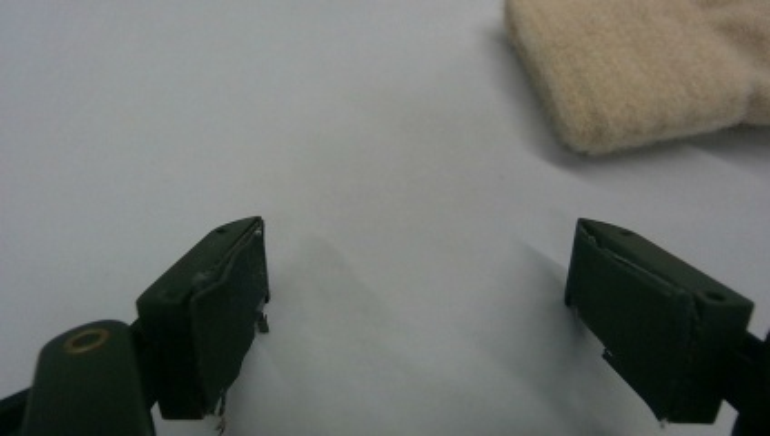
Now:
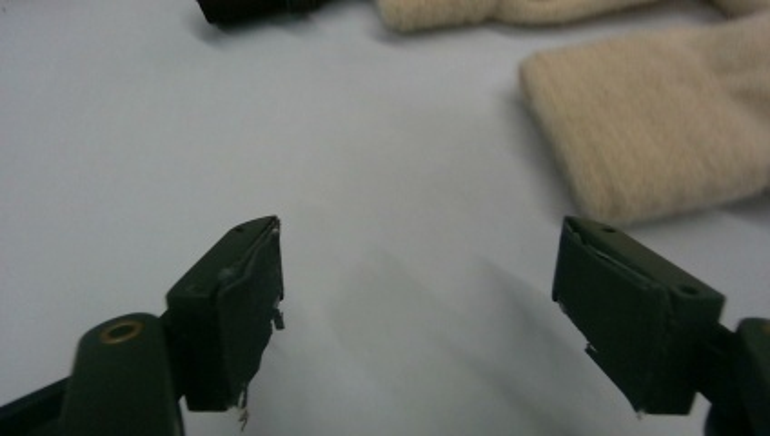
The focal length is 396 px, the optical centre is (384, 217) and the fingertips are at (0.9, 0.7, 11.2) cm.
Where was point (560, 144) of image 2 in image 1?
[544, 71]
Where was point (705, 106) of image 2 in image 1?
[689, 36]
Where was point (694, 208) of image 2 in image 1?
[674, 136]
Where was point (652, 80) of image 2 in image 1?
[639, 11]
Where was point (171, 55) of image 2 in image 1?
out of view
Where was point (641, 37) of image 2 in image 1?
out of view
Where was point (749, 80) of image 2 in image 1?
[733, 14]
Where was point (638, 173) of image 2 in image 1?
[621, 98]
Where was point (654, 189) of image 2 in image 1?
[637, 114]
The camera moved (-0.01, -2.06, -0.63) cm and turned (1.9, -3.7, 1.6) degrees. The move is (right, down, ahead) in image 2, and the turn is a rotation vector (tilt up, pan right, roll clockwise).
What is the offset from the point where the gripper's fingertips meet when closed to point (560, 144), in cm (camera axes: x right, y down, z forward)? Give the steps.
Same point in image 1: (544, 71)
Lens distortion: small
Without the rotation = (544, 71) rotated by (-1.9, 3.7, -1.6) degrees = (568, 77)
Disparity in y = 77 - 144 = -67 px
Pixels from centre = 77 - 217 = -140 px
Depth = (focal length · move down - pixels from centre · move ahead) / disparity = (396 · (-2.06) - (-140) · (-0.63)) / (-67) = (-815.76 - 88.2) / (-67) = -903.96 / (-67) = 13.5 cm
Right of the camera = (x - centre x) · depth / focal length = (560 - 384) · 13.5 / 396 = 6.0 cm
Down from the camera = (y - centre y) · depth / focal length = (144 - 217) · 13.5 / 396 = -2.5 cm
From the fingertips = (right, down, depth) - fingertips = (6.0, -2.5, 13.5) - (0.9, 0.7, 11.2) = (5.1, -3.2, 2.3) cm
Would the fingertips close on that exact spot? no
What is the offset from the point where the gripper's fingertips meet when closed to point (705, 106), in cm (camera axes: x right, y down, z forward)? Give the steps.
Same point in image 1: (689, 36)
Lens distortion: small
Without the rotation = (689, 36) rotated by (-1.9, 3.7, -1.6) degrees = (721, 33)
Disparity in y = 33 - 106 = -73 px
Pixels from centre = 33 - 217 = -184 px
Depth = (focal length · move down - pixels from centre · move ahead) / disparity = (396 · (-2.06) - (-184) · (-0.63)) / (-73) = (-815.76 - 115.92) / (-73) = -931.68 / (-73) = 12.8 cm
Right of the camera = (x - centre x) · depth / focal length = (705 - 384) · 12.8 / 396 = 10.4 cm
Down from the camera = (y - centre y) · depth / focal length = (106 - 217) · 12.8 / 396 = -3.6 cm
From the fingertips = (right, down, depth) - fingertips = (10.4, -3.6, 12.8) - (0.9, 0.7, 11.2) = (9.5, -4.3, 1.6) cm
Would the fingertips close on that exact spot? no
